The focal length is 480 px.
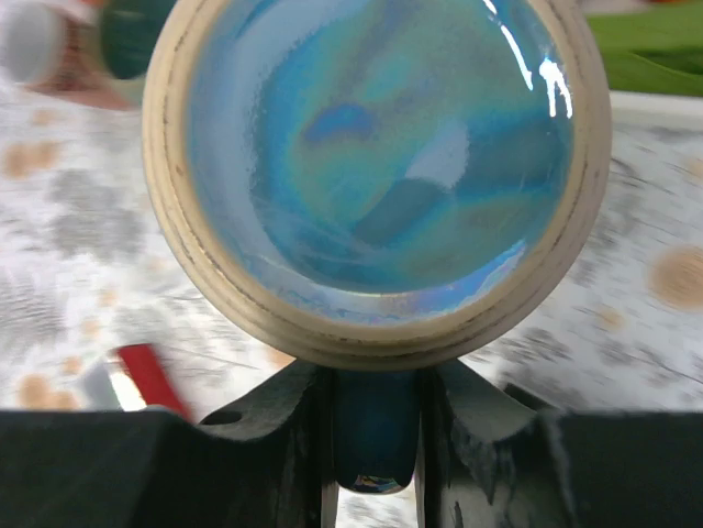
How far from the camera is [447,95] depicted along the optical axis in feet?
0.288

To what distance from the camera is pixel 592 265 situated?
30.7 centimetres

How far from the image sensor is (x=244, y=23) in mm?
89

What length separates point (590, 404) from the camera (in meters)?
0.301

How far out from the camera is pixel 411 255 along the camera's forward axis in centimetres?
8.7

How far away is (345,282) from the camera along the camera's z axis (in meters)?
0.089

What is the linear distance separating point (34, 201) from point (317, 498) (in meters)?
0.531

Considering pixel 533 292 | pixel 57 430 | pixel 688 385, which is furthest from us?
pixel 688 385

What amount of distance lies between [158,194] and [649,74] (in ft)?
0.884

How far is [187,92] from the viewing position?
0.087m

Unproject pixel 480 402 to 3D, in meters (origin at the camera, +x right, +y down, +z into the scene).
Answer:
(0.022, 0.023, 0.079)

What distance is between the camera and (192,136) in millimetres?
87

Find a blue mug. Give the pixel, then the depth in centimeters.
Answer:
(378, 164), 8.9 centimeters

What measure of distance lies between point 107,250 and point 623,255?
0.440 meters

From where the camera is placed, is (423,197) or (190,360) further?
(190,360)

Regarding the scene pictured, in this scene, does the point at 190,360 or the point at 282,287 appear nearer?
the point at 282,287

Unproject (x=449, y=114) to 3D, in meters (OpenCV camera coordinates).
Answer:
(0.018, -0.028, 0.088)
